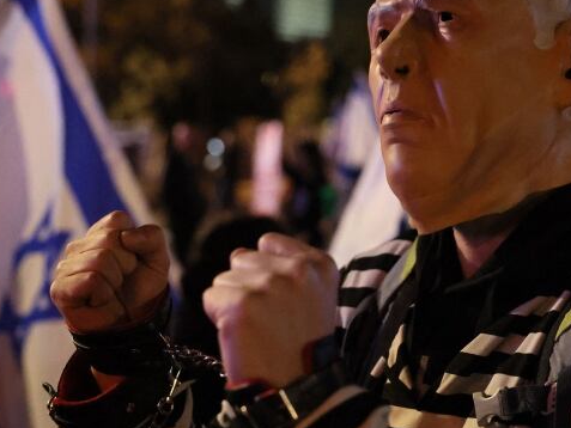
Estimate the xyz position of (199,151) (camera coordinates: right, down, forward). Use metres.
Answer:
(-1.23, -0.90, 13.68)

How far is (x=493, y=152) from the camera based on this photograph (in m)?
1.44

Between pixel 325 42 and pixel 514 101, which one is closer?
pixel 514 101

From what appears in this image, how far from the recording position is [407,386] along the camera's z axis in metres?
1.48

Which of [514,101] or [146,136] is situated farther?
[146,136]

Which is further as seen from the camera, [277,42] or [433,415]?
[277,42]

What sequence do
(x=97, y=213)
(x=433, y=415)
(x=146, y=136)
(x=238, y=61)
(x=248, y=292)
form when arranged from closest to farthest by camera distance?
(x=248, y=292), (x=433, y=415), (x=97, y=213), (x=146, y=136), (x=238, y=61)

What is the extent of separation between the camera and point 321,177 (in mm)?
11405

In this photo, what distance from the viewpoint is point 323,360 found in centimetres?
119

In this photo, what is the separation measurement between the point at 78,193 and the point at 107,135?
0.30m

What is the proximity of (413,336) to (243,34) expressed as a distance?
1194 inches

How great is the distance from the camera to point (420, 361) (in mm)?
1499

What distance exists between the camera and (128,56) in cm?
2904

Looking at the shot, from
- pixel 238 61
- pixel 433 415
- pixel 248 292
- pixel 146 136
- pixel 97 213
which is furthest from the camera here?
pixel 238 61

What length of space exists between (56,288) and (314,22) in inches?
1431

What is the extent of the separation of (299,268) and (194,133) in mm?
12003

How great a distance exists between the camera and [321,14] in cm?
3672

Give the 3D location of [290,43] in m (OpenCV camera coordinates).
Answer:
(0.17, -6.07, 34.16)

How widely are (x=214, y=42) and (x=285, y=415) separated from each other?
97.4ft

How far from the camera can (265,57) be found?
3233 centimetres

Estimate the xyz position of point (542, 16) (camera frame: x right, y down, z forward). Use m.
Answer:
(0.39, -0.30, 1.46)

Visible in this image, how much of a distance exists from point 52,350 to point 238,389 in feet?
8.43

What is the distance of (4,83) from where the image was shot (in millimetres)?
3783
